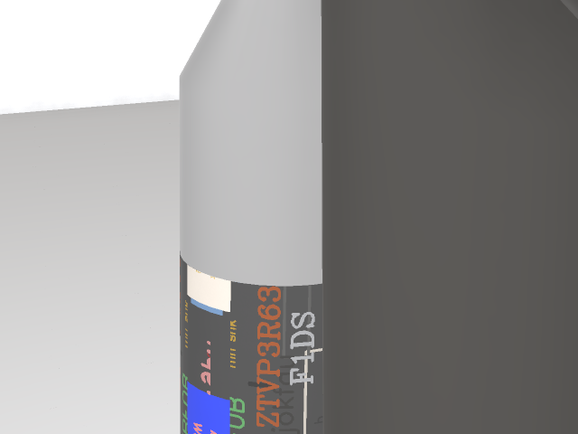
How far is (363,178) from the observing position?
43.7cm

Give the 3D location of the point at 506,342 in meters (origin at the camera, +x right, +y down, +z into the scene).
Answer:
(0.050, 0.029, 0.429)

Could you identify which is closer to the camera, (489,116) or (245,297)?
(489,116)

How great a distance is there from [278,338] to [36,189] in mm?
3035

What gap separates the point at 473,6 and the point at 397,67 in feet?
0.07

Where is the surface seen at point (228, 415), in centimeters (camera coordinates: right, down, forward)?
(-2.6, 8.5, 80.1)

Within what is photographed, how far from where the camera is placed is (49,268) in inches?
131.37

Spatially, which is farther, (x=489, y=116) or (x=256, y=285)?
(x=256, y=285)

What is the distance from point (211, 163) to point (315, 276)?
0.06m

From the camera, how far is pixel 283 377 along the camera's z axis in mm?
790

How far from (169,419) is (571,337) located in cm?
232.7

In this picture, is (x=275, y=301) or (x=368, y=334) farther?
(x=275, y=301)

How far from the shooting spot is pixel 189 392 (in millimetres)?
817

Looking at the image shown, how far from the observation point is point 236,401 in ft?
2.62

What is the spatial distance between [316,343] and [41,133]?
3434 mm

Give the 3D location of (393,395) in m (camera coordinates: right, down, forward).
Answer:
(0.024, 0.042, 0.439)

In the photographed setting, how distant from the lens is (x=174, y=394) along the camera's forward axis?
281.7 cm

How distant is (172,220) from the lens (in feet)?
11.82

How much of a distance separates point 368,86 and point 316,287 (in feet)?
1.15

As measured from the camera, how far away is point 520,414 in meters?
0.43

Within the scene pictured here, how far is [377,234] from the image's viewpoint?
437 millimetres
